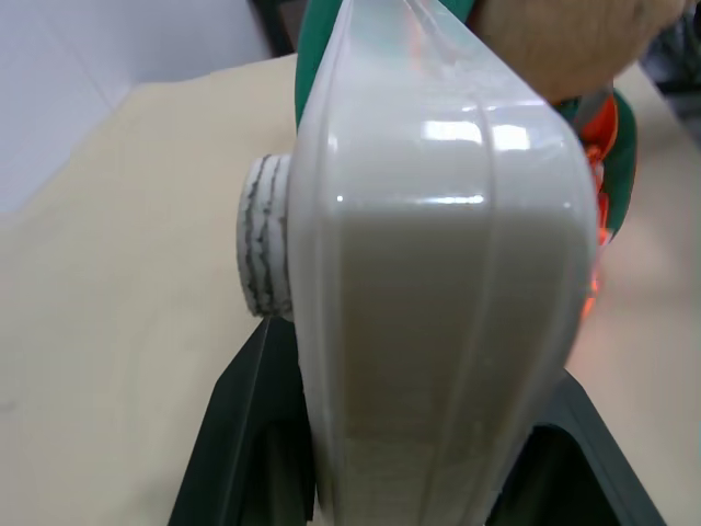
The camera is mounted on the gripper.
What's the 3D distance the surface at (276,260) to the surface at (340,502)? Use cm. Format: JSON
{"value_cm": 3.7}
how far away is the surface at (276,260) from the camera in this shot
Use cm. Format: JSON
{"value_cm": 5.4}
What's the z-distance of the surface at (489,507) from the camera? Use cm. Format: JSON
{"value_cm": 6.5}
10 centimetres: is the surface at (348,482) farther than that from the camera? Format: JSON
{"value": false}
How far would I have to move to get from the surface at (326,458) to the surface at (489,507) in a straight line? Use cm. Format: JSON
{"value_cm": 2.7}
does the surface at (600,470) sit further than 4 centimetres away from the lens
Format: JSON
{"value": true}
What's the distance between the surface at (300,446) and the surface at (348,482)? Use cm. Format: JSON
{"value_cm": 0.9}
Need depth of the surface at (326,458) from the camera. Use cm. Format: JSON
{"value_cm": 5.9}
